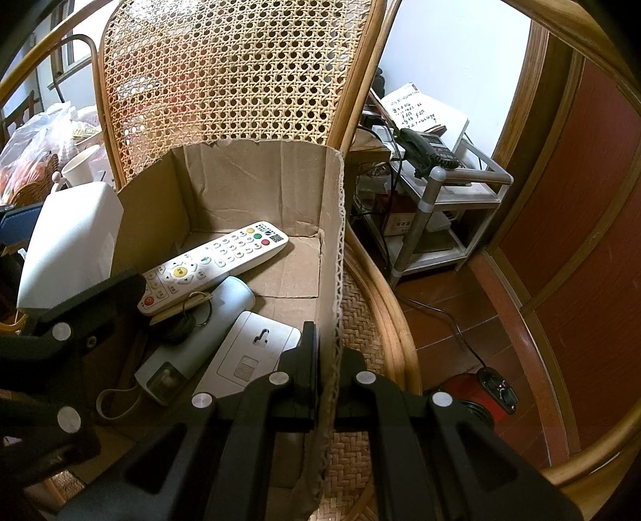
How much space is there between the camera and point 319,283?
0.21 m

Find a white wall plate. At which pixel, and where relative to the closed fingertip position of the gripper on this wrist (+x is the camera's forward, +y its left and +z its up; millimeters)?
[250,353], offset (25, 46, -22)

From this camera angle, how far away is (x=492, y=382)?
1.273ft

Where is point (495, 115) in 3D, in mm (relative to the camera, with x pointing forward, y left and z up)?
(518, -557, 475)

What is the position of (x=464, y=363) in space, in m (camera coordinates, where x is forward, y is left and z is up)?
(0.618, -0.448, -0.299)

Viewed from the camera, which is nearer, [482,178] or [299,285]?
[299,285]

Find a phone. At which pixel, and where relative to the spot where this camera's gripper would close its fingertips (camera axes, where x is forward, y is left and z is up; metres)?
(437, 160), offset (0.323, -0.254, 0.264)

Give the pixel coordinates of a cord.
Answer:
(99, 404)

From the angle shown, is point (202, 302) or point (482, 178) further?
point (482, 178)

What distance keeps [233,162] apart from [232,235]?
6.7cm

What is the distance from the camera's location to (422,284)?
78.9 cm

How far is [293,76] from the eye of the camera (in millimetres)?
204

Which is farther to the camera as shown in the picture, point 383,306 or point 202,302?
point 383,306

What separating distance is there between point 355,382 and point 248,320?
11.2 centimetres

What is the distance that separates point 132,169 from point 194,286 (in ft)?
0.79

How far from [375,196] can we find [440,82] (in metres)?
0.57

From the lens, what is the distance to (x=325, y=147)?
0.587 feet

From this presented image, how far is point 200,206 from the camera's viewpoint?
9.06 inches

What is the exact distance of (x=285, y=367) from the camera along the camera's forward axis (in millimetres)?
90

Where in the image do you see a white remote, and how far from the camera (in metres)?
(212, 264), 0.186 metres

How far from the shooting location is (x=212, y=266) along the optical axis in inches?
7.27
